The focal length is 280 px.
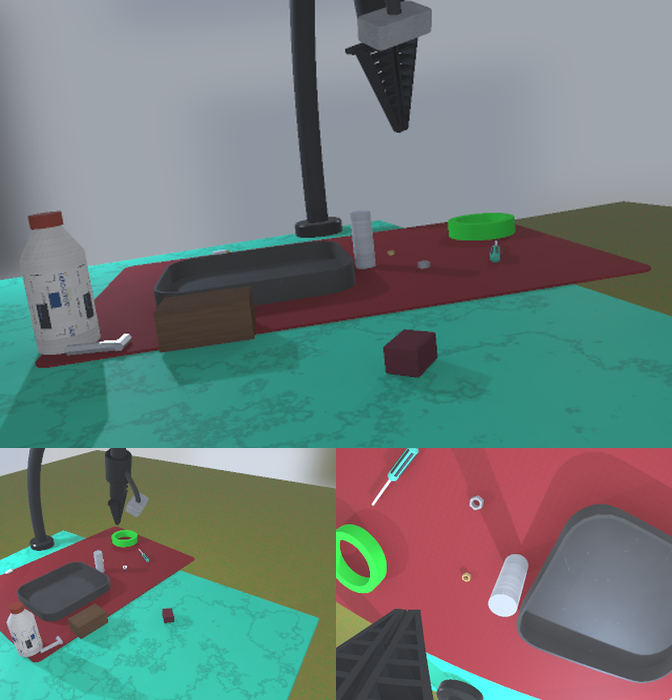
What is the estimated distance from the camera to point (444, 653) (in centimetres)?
44.3

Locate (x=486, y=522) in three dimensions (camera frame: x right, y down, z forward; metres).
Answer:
(-0.019, -0.055, 0.296)

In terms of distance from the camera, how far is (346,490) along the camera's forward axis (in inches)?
12.21

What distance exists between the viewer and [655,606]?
1.005ft

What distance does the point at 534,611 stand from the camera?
1.135 feet

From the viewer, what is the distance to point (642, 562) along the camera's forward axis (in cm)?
27.9

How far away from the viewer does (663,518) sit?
0.821 feet

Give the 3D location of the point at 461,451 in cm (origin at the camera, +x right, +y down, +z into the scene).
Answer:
(-4.3, -12.2, 25.7)

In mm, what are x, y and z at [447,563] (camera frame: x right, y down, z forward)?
(-69, -12, 338)

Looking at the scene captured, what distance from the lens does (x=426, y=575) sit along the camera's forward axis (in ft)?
1.168

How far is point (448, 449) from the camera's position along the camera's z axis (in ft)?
0.845

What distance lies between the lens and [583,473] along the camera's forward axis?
24.5cm
